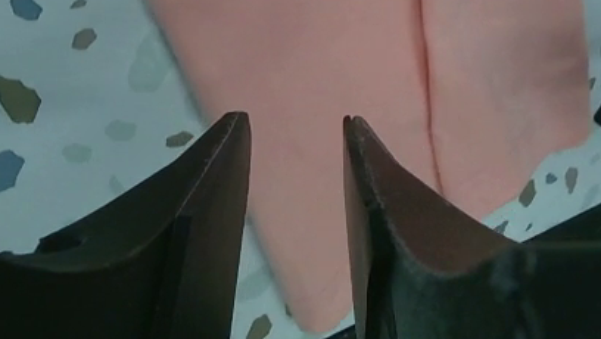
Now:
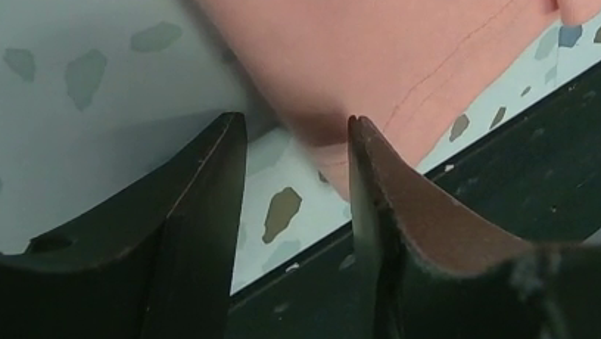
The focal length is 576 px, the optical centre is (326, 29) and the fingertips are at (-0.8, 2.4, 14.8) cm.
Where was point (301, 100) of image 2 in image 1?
[277, 261]
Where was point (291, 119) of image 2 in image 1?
[275, 266]
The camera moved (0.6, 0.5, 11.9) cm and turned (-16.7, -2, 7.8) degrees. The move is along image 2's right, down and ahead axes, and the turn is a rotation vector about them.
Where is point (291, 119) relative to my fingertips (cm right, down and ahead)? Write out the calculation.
In image 1: (275, 266)
Lens distortion: small, but the parallax is too slight for a reliable depth
Depth ≈ 15.1 cm
Right of the camera = (x − centre x) × depth / focal length = (291 − 326) × 15.1 / 576 = -0.9 cm
Down from the camera = (y − centre y) × depth / focal length = (119 − 29) × 15.1 / 576 = 2.4 cm
From the fingertips = (right, down, depth) − fingertips = (-0.9, 2.4, 15.1) − (-0.8, 2.4, 14.8) = (-0.1, 0.0, 0.3) cm
Between the fingers? yes
